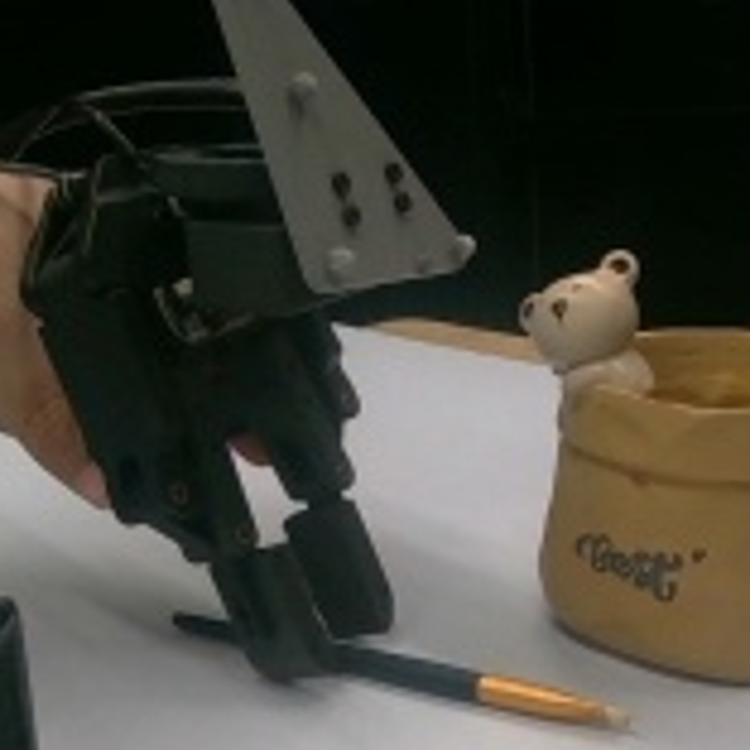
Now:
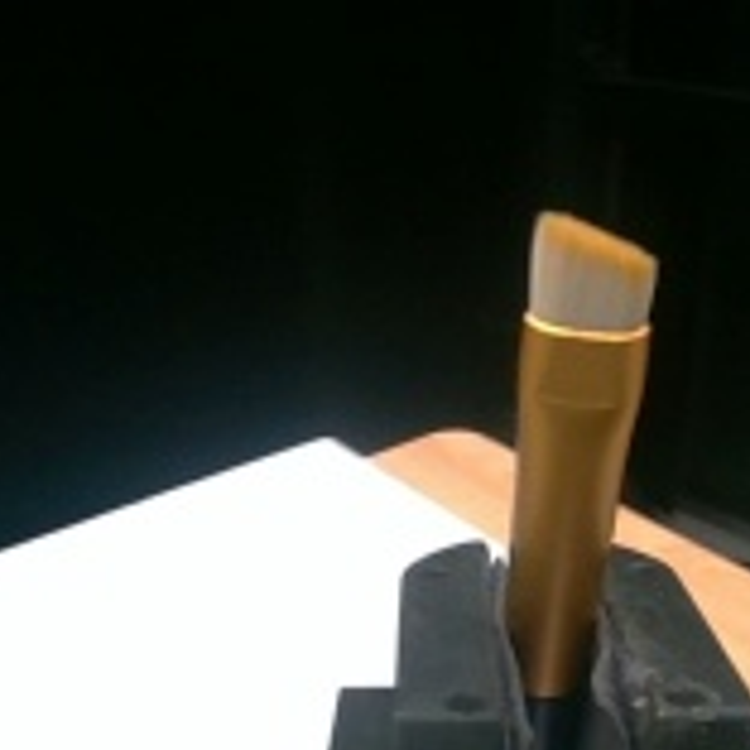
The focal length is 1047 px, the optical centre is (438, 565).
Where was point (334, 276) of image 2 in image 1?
hidden
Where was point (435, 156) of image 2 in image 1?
hidden
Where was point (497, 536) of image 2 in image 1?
[440, 364]
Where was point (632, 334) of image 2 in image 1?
moved
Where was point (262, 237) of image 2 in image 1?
hidden
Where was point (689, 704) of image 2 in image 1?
on the gripper
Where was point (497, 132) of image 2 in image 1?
[425, 165]
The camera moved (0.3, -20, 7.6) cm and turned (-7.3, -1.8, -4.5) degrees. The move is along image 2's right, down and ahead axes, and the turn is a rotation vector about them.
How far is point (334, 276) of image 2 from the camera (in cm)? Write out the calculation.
Match in image 1: hidden, so can't triangulate
Depth ≈ 119.1 cm
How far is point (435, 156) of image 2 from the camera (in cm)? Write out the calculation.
Match in image 1: hidden, so can't triangulate
Depth ≈ 125.0 cm
